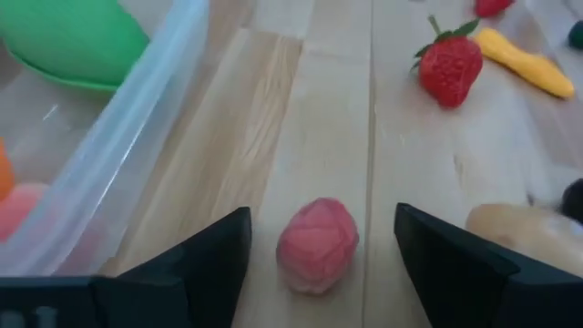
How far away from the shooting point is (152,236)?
11.1cm

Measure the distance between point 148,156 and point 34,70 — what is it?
0.197 feet

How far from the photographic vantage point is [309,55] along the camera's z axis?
18.6 centimetres

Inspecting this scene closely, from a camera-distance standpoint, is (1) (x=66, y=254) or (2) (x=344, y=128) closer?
(1) (x=66, y=254)

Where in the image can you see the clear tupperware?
[137, 156]

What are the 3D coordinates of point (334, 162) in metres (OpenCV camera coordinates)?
(0.019, -0.002, 0.138)

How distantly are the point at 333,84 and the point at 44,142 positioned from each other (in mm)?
145

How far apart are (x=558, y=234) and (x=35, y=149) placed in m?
0.197

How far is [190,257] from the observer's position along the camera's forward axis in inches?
2.64

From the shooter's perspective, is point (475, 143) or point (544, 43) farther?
point (544, 43)

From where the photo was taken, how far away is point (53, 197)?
0.061 meters

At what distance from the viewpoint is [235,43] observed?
0.186m

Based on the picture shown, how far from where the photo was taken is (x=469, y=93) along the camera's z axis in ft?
0.579

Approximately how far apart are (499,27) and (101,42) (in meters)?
0.267

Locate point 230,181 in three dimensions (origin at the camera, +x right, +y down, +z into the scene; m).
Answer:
(-0.028, 0.006, 0.128)

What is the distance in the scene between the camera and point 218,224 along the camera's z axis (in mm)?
88

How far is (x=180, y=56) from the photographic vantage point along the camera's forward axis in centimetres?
10.2

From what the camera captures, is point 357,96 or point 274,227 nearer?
point 274,227
